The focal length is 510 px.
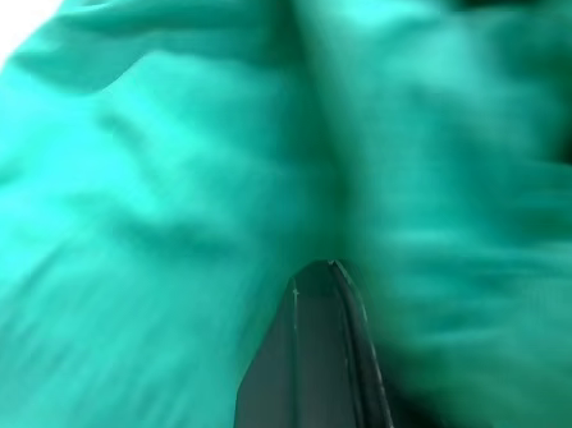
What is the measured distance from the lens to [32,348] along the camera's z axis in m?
0.086

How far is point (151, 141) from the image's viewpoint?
0.111 meters

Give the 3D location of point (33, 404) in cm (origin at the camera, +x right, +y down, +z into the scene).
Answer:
(-4.1, 3.1, 8.0)

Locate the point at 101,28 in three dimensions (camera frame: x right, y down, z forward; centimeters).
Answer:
(-4.7, -4.8, 13.0)

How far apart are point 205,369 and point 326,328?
2.6 centimetres

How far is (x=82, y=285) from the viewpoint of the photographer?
92 mm

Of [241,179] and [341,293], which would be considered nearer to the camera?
[341,293]

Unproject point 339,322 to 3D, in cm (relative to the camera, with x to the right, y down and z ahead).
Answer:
(0.7, 1.5, 7.0)

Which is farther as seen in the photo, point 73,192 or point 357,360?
point 73,192

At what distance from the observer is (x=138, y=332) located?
8.8 cm

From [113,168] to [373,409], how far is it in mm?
75

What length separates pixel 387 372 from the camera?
65 millimetres

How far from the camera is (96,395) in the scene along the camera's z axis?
81 mm

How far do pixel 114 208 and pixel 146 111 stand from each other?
28mm

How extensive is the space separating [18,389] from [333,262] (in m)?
0.057

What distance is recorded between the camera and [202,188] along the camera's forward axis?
104mm

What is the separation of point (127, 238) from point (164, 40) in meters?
0.056

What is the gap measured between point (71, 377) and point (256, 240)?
41 mm

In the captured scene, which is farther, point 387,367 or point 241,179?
point 241,179

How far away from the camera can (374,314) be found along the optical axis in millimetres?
72

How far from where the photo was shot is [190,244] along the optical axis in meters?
0.096
